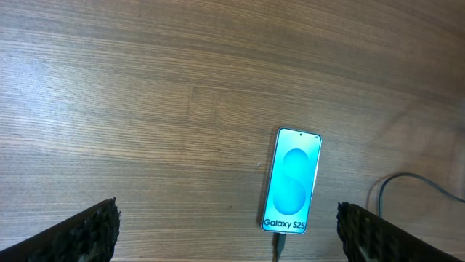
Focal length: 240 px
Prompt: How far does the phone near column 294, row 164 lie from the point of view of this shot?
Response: approx. 334 mm

